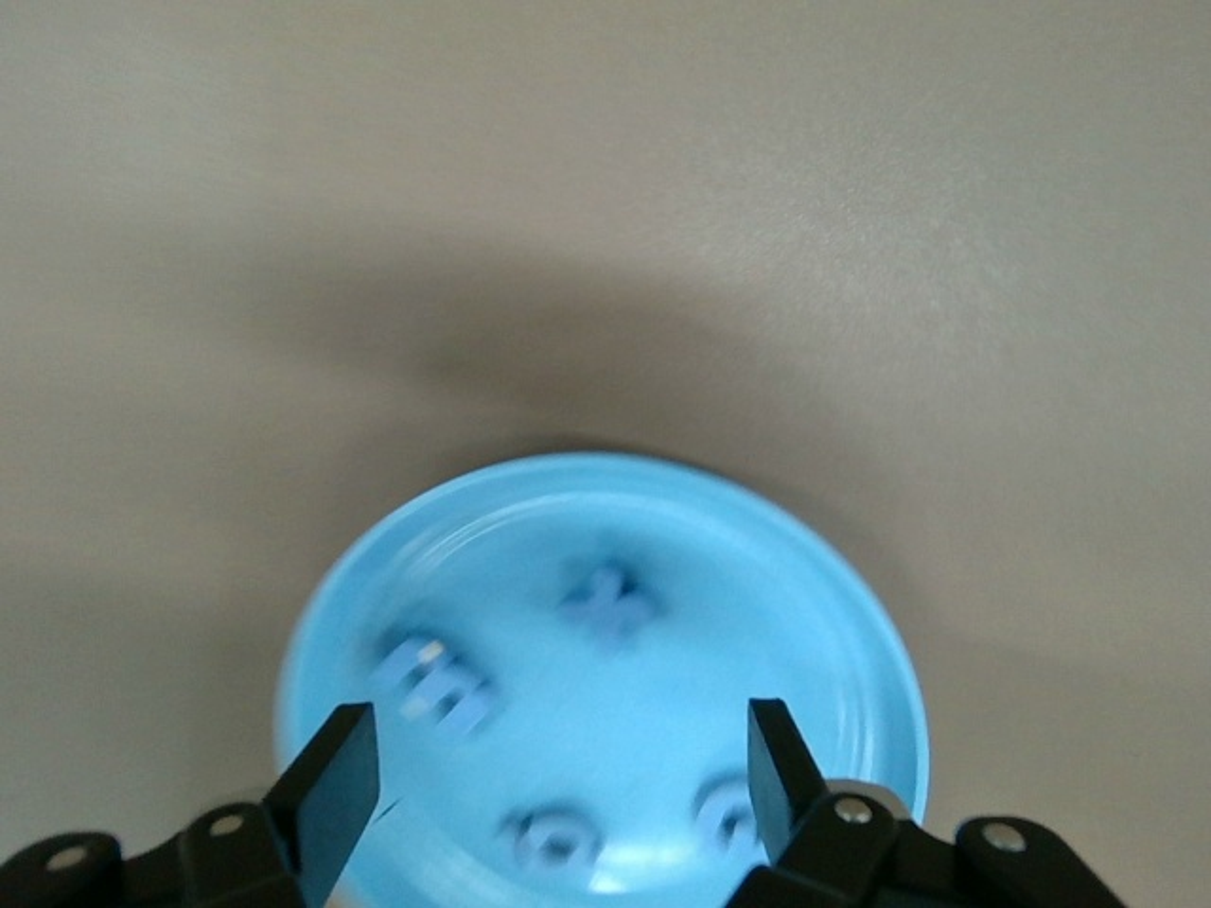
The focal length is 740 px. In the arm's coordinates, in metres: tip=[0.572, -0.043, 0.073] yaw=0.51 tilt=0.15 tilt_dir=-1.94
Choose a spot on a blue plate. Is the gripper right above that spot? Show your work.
Blue plate: at (561, 628)
Where the gripper would land: (598, 598)
Offset right in the image ~ -0.012 m
Offset up in the image ~ -0.012 m
Image right, in the arm's axes = (cos(yaw), sin(yaw)) = (cos(0.51), sin(0.51)) = (0.873, 0.488)
Image up, in the arm's axes = (-sin(yaw), cos(yaw)) = (-0.488, 0.873)
Move = offset right * image right + offset up * image up = -0.012 * (0.873, 0.488) + (-0.012) * (-0.488, 0.873) = (-0.005, -0.016) m
New position = tip + move = (0.572, -0.043) + (-0.005, -0.016) = (0.567, -0.059) m
Distance to move = sqrt((-0.005)**2 + (-0.016)**2) = 0.017 m
Lined up (within 0.02 m)? 0.017 < 0.02, so yes
